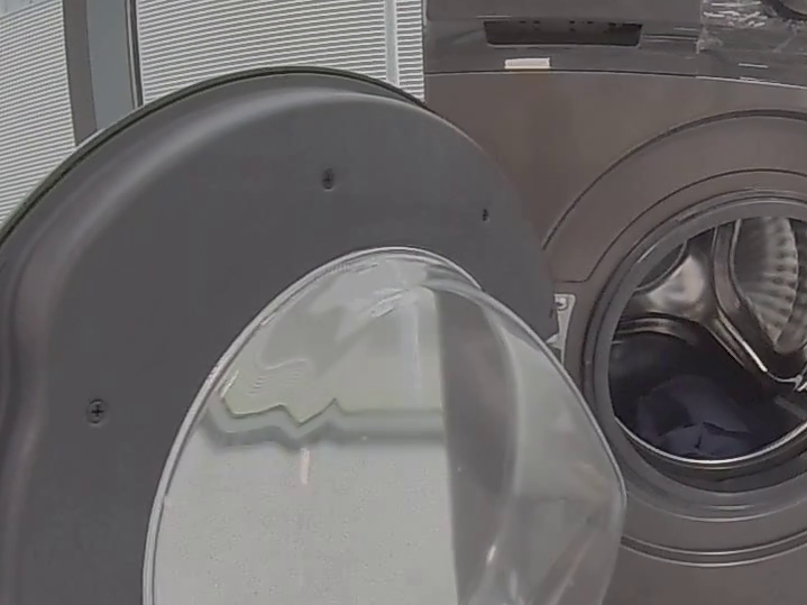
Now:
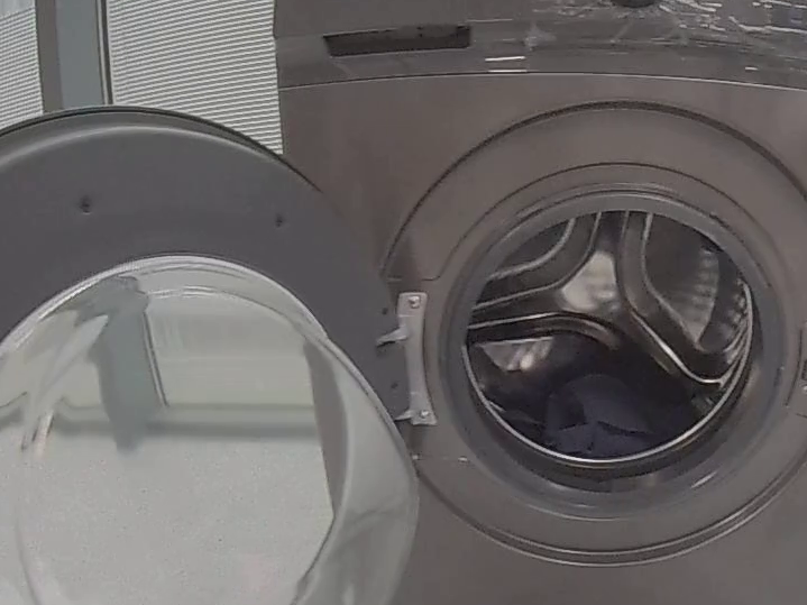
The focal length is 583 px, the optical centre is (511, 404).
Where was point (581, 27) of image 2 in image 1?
[749, 35]
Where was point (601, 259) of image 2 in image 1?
[690, 263]
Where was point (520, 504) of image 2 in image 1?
[647, 507]
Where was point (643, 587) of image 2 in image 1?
[756, 584]
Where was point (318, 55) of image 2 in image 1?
[475, 42]
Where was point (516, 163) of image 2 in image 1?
[674, 165]
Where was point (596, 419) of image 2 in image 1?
[701, 420]
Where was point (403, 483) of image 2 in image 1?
[606, 491]
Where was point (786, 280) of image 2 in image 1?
out of view
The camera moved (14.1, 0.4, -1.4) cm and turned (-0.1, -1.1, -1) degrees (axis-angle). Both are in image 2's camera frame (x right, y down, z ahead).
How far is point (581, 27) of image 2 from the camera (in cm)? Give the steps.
Match in image 1: (749, 35)
Lens distortion: too large to triangulate
Depth by eye ≈ 39.6 cm
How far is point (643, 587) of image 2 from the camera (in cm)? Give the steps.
Match in image 1: (756, 584)
Lens distortion: too large to triangulate
Depth by eye ≈ 63.2 cm
